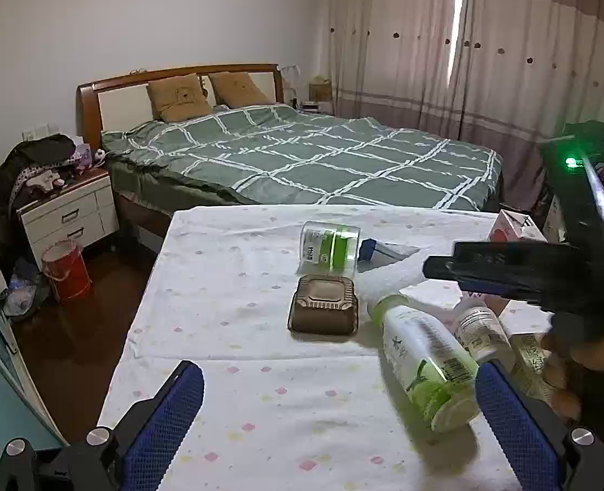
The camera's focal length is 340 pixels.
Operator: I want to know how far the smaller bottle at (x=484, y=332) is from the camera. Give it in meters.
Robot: approx. 0.262 m
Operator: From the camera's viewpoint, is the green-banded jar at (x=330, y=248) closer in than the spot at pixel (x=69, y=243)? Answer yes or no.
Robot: yes
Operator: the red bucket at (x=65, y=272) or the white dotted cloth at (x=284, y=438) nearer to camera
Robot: the white dotted cloth
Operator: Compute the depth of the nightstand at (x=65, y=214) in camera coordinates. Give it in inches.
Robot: approx. 58.5 in
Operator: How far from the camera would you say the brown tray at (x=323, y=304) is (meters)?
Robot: approx. 0.320 m
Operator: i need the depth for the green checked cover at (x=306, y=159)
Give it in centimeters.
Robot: approx. 151.8 cm
